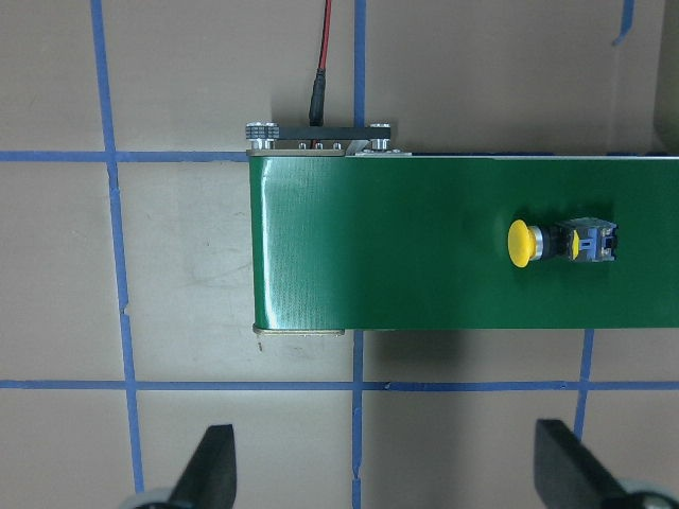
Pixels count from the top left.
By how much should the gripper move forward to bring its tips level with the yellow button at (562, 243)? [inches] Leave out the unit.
9.4
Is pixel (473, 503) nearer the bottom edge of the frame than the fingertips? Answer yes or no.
yes
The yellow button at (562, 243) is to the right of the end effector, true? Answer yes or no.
yes
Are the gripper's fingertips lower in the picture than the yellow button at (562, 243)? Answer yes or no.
yes
